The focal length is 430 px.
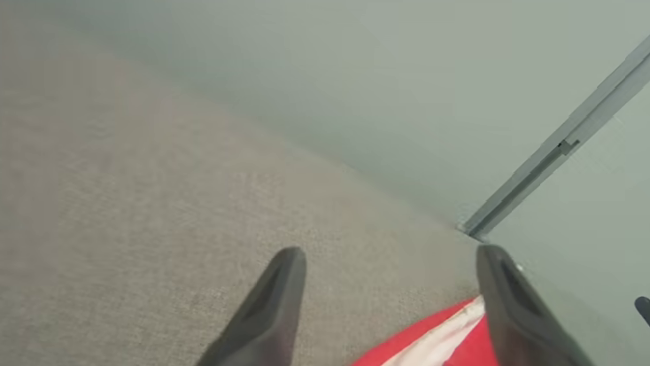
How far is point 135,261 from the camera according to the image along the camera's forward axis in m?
0.23

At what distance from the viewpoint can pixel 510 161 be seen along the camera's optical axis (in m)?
0.76

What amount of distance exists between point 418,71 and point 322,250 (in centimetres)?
44.2

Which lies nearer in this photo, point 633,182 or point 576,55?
point 576,55

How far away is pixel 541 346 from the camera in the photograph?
0.215 feet

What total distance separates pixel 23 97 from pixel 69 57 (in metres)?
0.07

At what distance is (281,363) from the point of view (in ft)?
0.27

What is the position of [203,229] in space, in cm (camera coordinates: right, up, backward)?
(-7.0, -2.8, -26.7)

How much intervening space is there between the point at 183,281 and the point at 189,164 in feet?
0.34

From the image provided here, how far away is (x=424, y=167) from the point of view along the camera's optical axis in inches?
30.05

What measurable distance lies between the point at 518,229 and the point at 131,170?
0.76 metres

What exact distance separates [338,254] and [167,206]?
4.73 inches

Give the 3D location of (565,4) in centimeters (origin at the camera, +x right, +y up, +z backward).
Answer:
(34.8, 26.3, -61.2)

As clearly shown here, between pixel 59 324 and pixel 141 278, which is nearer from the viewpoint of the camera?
pixel 59 324

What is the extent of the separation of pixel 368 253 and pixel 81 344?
0.21 metres

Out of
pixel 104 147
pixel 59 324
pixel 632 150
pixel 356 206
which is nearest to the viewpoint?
pixel 59 324

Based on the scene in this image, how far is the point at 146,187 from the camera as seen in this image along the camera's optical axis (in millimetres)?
270

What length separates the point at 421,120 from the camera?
716 millimetres

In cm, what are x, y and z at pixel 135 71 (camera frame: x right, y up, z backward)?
(-14.6, 8.6, -37.4)

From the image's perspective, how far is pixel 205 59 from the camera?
0.67 meters

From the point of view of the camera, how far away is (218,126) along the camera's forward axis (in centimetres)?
37.8

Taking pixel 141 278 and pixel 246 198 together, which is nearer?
pixel 141 278

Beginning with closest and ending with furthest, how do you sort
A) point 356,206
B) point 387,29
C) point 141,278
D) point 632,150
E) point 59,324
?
point 59,324
point 141,278
point 356,206
point 387,29
point 632,150
